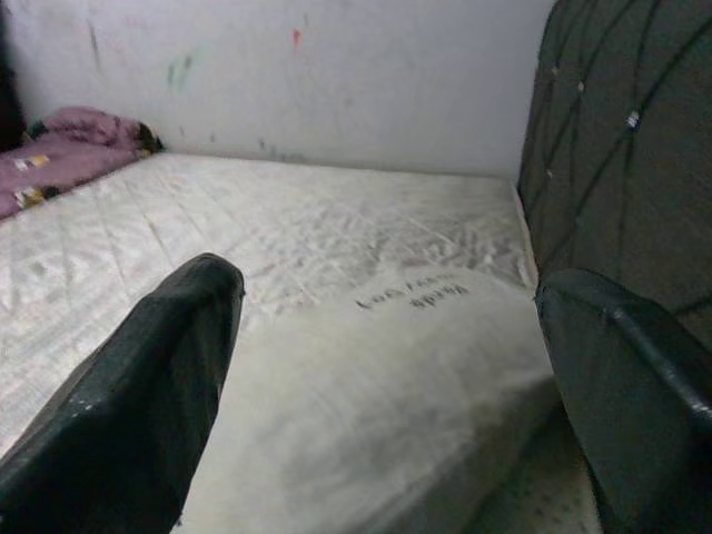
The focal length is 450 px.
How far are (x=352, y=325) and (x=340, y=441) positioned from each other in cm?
15.0

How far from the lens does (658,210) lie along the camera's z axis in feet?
1.41

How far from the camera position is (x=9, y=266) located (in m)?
0.94

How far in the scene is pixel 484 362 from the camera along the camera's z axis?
46.7 centimetres

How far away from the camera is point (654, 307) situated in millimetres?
76

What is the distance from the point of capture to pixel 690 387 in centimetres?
6.0

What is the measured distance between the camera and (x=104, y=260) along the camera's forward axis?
0.96m

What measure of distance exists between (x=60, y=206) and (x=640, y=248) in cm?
134.3

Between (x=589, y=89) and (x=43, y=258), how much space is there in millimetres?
1103

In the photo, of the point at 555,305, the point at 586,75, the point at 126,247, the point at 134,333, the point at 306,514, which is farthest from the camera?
the point at 126,247

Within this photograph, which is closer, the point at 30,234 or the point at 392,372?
the point at 392,372

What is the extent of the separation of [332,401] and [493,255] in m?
0.68

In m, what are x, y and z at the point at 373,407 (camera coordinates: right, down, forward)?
(0.014, 0.130, 0.403)

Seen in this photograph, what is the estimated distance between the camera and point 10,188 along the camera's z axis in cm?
126.4

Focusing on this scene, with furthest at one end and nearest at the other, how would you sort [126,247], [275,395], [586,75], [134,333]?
[126,247]
[586,75]
[275,395]
[134,333]

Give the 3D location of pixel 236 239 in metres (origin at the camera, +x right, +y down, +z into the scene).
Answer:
(-0.281, -0.051, 1.046)

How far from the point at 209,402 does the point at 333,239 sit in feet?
3.18

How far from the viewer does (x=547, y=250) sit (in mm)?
856

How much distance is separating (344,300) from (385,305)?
62 mm

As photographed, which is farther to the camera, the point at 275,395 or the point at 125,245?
the point at 125,245

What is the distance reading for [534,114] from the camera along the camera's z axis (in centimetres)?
119.2

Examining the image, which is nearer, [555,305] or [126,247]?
[555,305]

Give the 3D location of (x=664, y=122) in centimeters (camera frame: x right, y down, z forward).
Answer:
(30.0, -13.6, 44.2)
